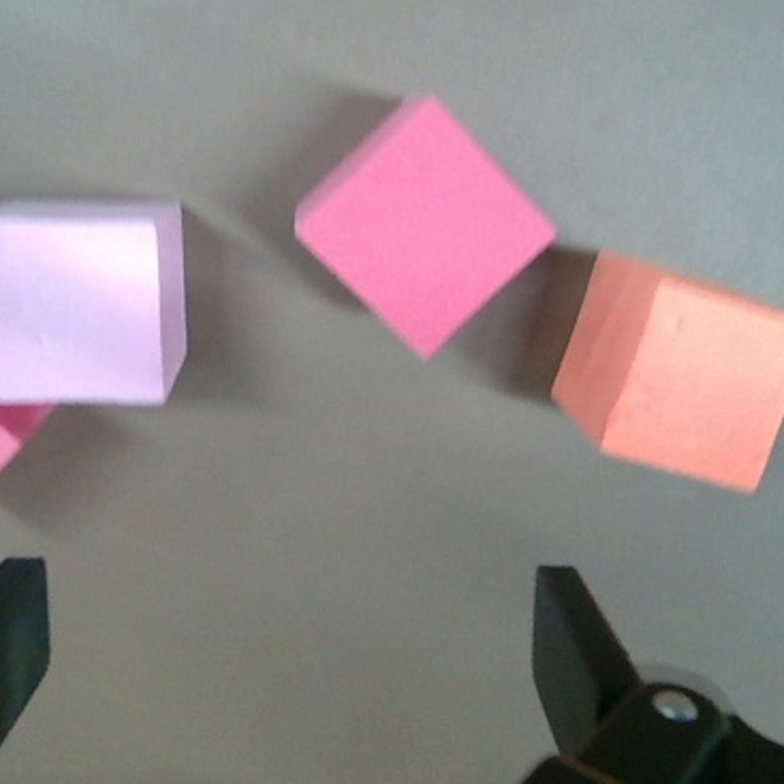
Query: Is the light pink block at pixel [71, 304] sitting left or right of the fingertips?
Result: left
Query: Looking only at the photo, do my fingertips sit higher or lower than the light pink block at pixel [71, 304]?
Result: lower
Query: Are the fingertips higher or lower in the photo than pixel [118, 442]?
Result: lower
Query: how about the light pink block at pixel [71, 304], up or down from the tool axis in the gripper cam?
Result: up
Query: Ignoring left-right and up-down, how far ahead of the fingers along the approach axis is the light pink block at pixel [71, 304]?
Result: 10.2 centimetres
